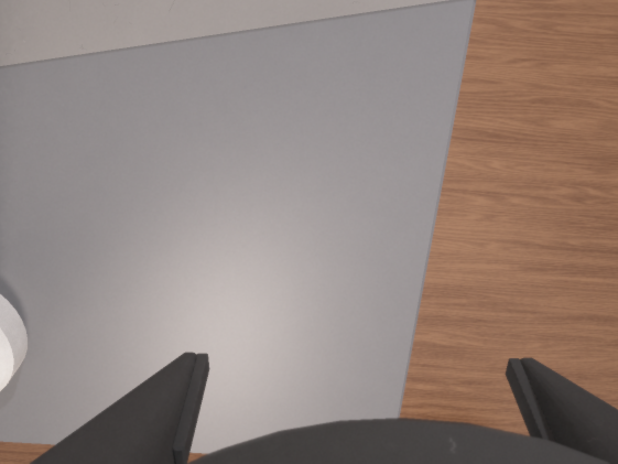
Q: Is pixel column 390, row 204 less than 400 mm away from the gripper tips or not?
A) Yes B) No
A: A)
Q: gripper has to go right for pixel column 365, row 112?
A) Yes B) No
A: A)
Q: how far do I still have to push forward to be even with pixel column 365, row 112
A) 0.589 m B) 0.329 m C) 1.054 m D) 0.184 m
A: D)
